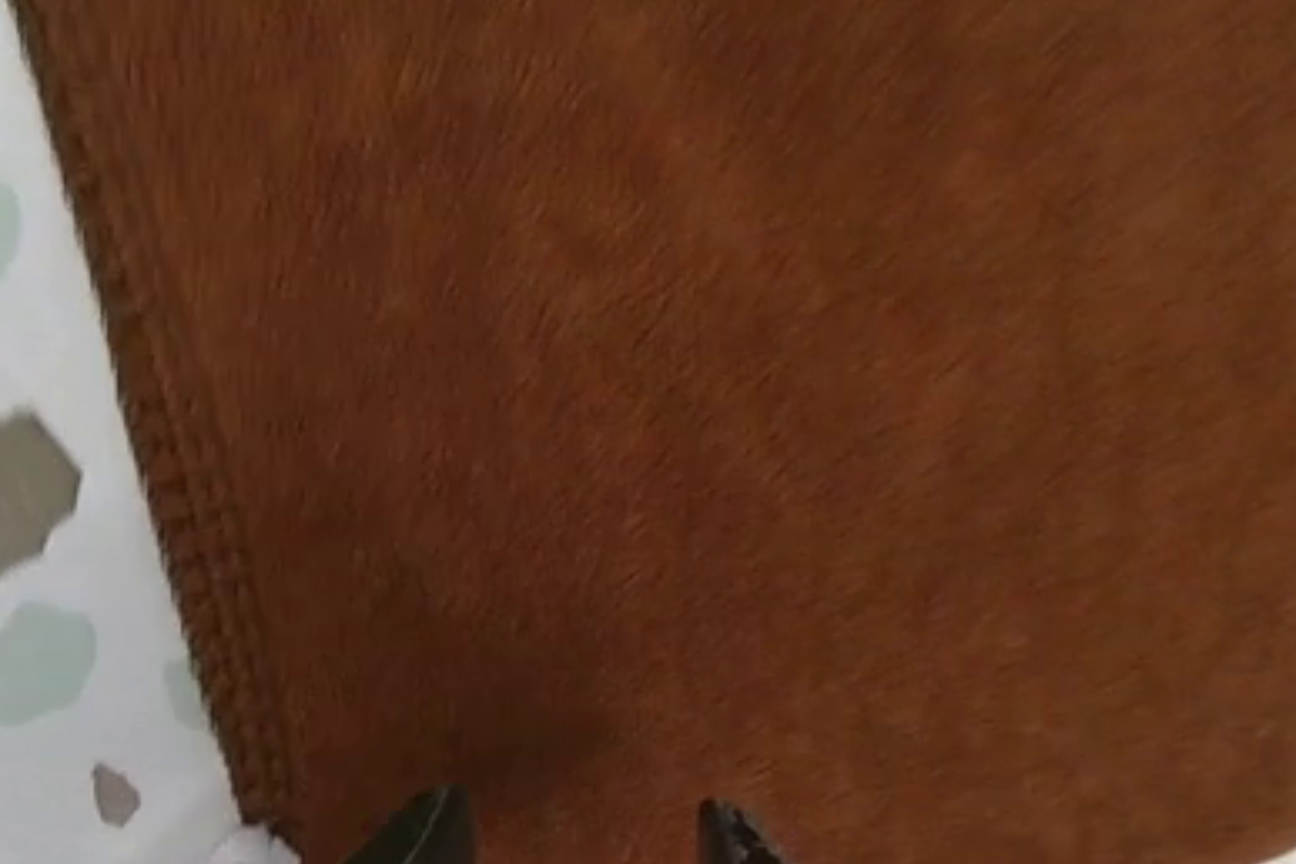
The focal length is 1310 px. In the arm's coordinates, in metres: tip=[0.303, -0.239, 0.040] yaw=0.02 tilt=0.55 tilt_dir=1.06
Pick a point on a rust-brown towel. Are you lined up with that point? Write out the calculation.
Rust-brown towel: at (976, 336)
Going straight down, the gripper lands at: (526, 723)
Offset right in the image ~ 0.060 m
Offset up in the image ~ 0.048 m
Image right, in the arm's axes = (cos(yaw), sin(yaw)) = (cos(0.02), sin(0.02)) = (1.000, 0.020)
Image up, in the arm's axes = (-sin(yaw), cos(yaw)) = (-0.020, 1.000)
Move = offset right * image right + offset up * image up = 0.060 * (1.000, 0.020) + 0.048 * (-0.020, 1.000) = (0.059, 0.049) m
Target = tip + move = (0.303, -0.239) + (0.059, 0.049) = (0.362, -0.190) m
Distance to move = sqrt(0.059**2 + 0.049**2) = 0.077 m
Lined up (within 0.02 m)? 0.077 >= 0.02, so no
